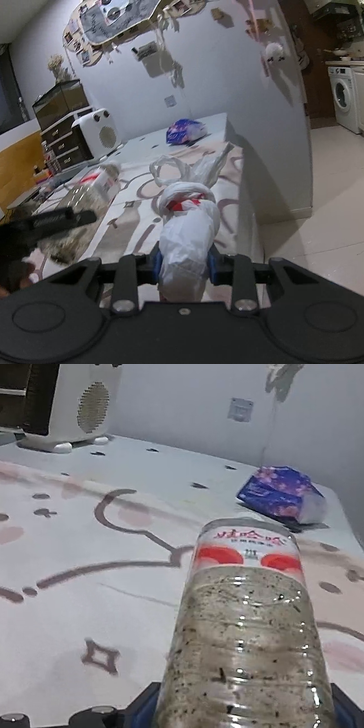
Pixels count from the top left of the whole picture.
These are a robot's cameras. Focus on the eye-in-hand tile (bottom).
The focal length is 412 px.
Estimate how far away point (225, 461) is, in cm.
95.6
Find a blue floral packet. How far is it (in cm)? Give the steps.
Location: (281, 490)
Endpoints: (248, 479), (325, 512)
Apparent size = √((325 − 248)² + (512 − 479)²) = 84 px
Actual size ≈ 13.3 cm
Depth = focal length × actual size / apparent size = 412 × 13.3 / 84 = 65.2 cm
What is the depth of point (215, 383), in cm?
92.7
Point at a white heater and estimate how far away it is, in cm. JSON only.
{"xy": [75, 402], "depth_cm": 68.7}
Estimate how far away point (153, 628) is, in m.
0.301
